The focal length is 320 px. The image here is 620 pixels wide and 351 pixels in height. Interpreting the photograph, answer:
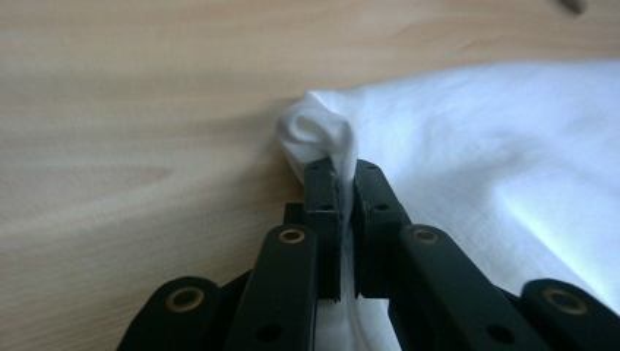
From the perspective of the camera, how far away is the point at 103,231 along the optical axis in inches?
3.67

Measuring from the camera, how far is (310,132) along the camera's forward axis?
105mm

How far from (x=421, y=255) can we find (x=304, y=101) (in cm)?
7.8

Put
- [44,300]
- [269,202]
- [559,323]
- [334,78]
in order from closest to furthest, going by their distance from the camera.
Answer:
[559,323] → [44,300] → [269,202] → [334,78]

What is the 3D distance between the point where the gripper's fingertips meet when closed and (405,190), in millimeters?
34

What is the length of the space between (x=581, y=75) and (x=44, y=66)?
0.964 feet

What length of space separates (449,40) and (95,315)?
203 mm

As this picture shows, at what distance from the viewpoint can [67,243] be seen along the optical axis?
0.089 metres

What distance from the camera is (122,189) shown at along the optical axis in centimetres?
9.9

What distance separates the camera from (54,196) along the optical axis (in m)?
0.092

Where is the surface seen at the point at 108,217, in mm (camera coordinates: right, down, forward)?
(-61, 12, 95)

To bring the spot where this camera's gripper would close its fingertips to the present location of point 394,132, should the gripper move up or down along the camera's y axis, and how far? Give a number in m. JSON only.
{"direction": "up", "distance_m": 0.026}

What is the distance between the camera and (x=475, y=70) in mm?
178

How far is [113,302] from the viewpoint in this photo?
8.9cm

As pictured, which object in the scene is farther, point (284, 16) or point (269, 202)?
point (284, 16)

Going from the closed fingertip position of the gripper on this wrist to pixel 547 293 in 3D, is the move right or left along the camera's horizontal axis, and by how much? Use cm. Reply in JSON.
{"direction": "right", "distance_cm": 3.5}

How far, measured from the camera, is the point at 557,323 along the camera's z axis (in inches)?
2.06

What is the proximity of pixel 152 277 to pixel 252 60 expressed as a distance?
3.49 inches

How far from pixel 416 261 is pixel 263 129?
7.7cm

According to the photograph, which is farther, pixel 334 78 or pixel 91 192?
pixel 334 78

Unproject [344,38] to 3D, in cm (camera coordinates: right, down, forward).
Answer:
(1.6, -6.6, 15.2)

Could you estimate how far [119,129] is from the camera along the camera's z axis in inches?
4.10

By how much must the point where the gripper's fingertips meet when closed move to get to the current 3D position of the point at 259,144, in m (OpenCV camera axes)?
(-0.029, -0.019, 0.006)

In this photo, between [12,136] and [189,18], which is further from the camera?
[189,18]

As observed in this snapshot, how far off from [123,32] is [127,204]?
65 mm

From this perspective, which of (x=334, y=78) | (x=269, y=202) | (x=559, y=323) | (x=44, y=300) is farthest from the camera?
(x=334, y=78)

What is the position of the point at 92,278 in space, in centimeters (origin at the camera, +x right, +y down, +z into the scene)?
(-6.1, 2.9, 8.9)
